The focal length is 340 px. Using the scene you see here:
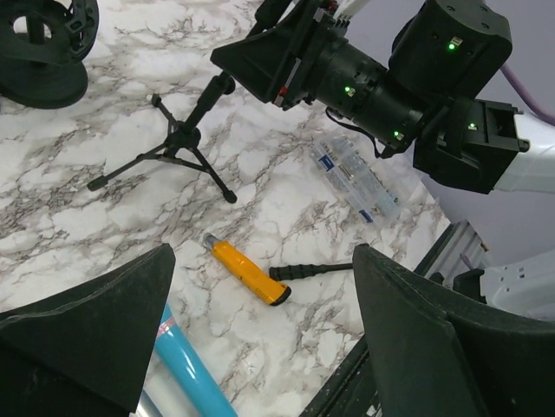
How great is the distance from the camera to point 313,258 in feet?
1.81

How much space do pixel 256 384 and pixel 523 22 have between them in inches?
28.86

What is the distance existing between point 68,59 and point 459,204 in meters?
0.81

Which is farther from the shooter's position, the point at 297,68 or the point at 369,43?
the point at 369,43

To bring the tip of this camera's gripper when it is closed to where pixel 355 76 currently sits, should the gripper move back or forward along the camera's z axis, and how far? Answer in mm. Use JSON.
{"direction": "forward", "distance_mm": 138}

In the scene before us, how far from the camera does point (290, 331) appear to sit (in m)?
0.48

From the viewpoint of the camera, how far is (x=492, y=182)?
30.1cm

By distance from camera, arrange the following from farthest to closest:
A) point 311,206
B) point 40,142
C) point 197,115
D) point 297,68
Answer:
1. point 311,206
2. point 40,142
3. point 197,115
4. point 297,68

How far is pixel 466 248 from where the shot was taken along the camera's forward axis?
0.78m

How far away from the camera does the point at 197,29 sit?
61.8cm

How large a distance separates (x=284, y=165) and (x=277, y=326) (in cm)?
27.0

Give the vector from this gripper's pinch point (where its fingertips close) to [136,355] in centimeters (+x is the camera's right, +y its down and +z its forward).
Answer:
(-4.1, 2.8, -3.9)

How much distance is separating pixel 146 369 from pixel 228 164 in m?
0.44

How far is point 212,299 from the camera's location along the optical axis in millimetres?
443

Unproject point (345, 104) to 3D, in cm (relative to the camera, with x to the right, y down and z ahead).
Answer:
(5.8, -9.5, 29.9)

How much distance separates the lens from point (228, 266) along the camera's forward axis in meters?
0.46

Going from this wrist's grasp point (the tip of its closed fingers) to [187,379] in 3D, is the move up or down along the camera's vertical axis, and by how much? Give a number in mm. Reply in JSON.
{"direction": "down", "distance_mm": 162}

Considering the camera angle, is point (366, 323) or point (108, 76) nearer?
point (366, 323)

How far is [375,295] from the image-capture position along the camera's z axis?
0.12 meters

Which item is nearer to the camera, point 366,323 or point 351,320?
point 366,323

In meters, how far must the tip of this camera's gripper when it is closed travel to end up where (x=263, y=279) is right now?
0.33

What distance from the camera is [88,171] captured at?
1.397ft

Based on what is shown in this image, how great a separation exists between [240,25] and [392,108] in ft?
1.71

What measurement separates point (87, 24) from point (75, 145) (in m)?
0.17

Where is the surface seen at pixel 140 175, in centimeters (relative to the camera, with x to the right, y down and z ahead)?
(-19.0, -5.1, 45.9)

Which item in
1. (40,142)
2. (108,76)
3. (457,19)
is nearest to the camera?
(457,19)

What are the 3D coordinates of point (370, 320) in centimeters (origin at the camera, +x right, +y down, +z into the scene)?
(3.4, 4.0, 12.5)
